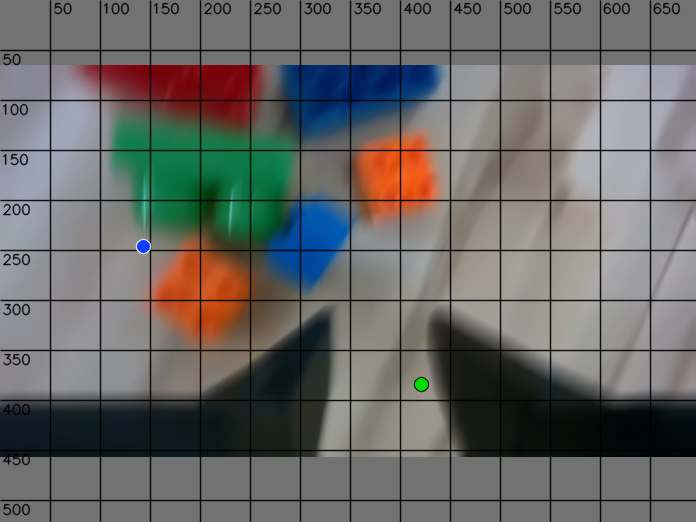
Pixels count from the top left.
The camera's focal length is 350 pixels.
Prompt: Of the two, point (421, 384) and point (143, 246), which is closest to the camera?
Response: point (143, 246)

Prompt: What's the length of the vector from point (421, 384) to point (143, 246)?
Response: 14.7 cm

